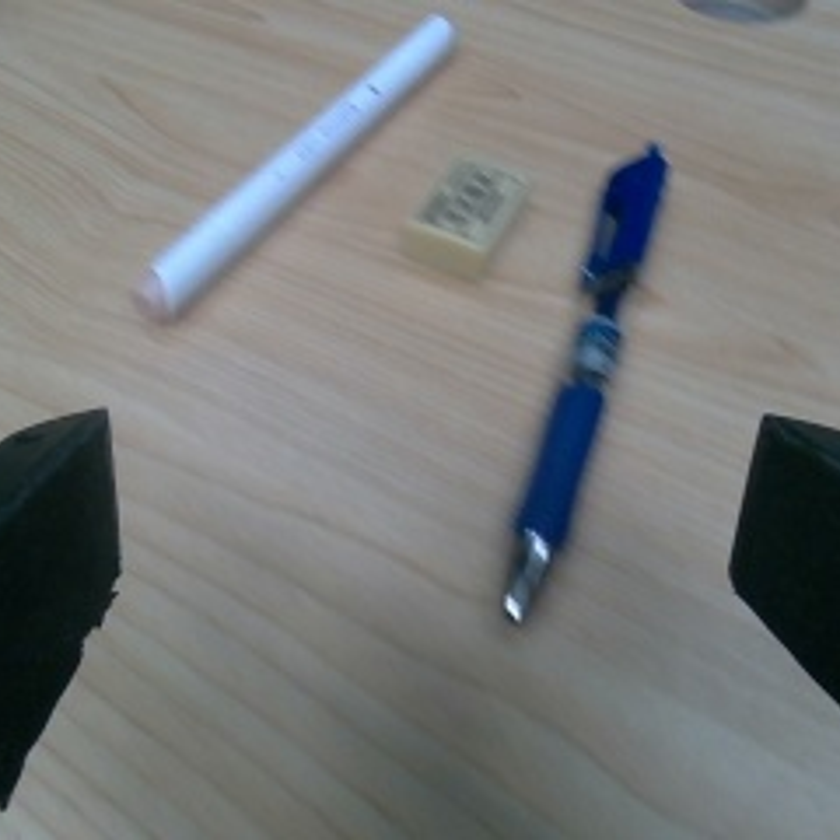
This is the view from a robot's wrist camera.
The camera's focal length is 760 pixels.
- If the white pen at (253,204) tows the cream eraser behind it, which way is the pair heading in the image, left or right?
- left
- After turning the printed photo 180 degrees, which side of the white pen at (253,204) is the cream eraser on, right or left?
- left
